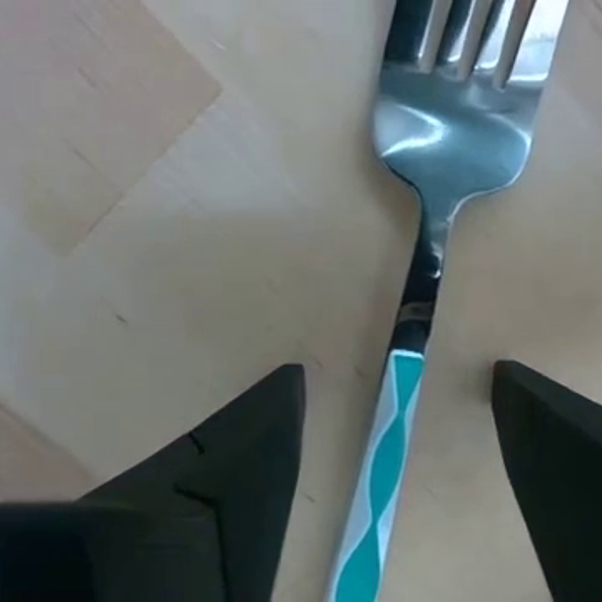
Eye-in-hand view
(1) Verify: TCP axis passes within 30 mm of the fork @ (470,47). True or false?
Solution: False.
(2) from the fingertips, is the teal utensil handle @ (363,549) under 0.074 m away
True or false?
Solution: True.
